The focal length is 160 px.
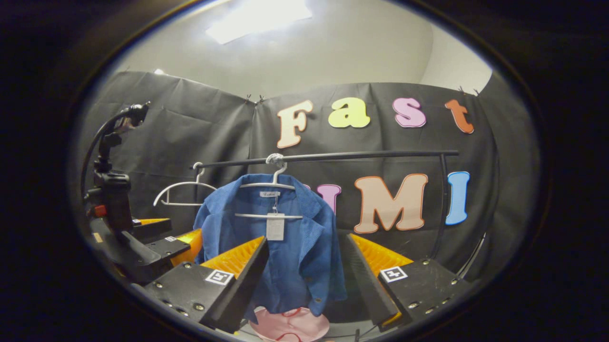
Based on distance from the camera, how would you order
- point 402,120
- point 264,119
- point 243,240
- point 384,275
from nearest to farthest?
point 384,275 < point 243,240 < point 402,120 < point 264,119

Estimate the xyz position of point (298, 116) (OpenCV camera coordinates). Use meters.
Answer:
(-0.047, -0.432, 0.927)

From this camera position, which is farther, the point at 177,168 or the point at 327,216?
the point at 177,168

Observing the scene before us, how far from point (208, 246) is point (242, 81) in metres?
1.515

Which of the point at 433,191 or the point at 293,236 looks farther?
the point at 433,191

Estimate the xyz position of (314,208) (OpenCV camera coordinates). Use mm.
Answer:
(23, 100, 393)

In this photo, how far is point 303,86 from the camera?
106.5 centimetres

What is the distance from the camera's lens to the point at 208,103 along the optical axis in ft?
2.402

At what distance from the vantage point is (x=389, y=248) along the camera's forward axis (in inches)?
23.41

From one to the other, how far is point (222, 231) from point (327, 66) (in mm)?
1358

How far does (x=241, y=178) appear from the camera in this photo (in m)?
0.345

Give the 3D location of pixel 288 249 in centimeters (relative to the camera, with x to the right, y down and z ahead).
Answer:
(-5.0, 23.6, 38.2)

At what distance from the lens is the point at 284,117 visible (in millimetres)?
973

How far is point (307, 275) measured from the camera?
35.1 cm

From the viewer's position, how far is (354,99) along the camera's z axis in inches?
32.60

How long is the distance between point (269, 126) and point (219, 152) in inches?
16.16

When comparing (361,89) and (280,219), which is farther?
(361,89)

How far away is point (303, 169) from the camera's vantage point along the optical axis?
2.692 ft

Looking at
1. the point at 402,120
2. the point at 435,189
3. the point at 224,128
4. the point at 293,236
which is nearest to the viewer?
the point at 293,236

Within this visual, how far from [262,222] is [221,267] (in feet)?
1.018

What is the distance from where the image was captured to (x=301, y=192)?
39.5 centimetres

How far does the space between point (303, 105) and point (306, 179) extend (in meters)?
0.581

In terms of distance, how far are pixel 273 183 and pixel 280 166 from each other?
2.34 inches
